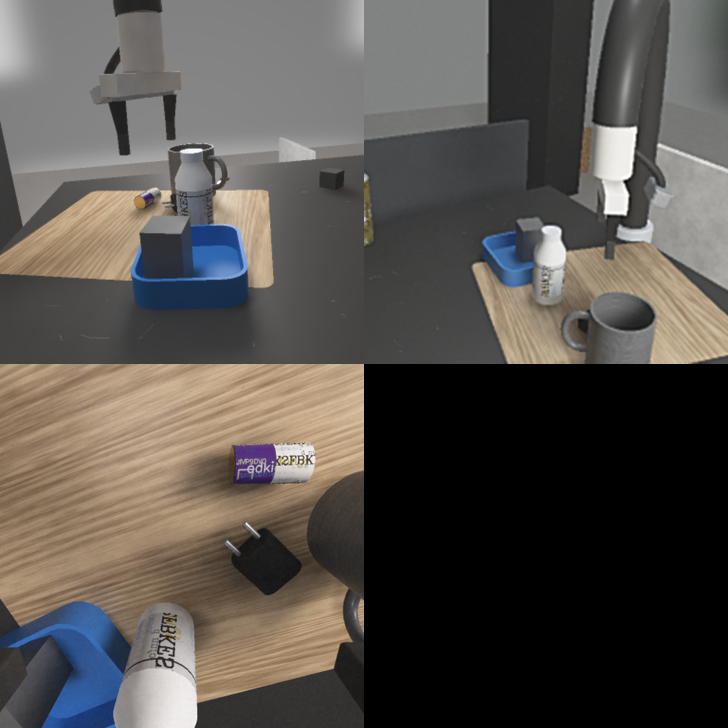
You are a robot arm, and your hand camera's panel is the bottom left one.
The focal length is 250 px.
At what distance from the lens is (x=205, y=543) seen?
199 millimetres

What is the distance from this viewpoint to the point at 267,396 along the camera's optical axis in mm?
163

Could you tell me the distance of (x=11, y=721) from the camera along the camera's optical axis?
0.569 feet

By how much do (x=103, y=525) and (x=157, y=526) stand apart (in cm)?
4.3

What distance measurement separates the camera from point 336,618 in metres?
0.22

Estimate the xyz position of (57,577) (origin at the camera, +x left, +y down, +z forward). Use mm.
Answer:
(107, 27, 212)

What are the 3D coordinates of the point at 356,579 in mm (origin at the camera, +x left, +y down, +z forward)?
(-101, 19, 140)

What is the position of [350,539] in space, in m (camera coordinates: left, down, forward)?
(-0.099, -0.004, 0.142)

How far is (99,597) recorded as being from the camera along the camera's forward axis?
218 mm

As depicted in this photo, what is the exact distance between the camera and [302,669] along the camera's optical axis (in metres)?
0.24

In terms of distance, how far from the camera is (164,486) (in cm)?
18.4

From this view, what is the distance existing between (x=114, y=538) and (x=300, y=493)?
149 mm

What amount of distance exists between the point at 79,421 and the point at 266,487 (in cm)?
14.1

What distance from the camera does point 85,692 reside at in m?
0.25

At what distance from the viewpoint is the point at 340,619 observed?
222 millimetres
